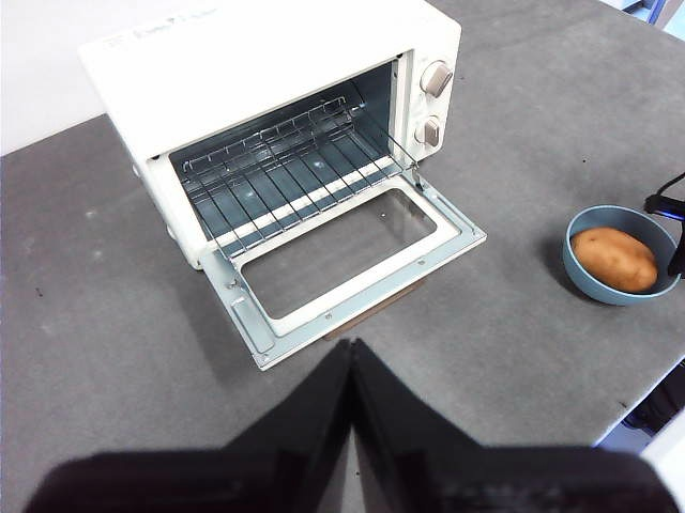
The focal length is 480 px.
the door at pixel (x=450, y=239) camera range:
55.5 centimetres
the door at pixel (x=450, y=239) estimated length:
28.7 centimetres
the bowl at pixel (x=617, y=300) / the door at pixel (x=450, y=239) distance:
18.5 centimetres
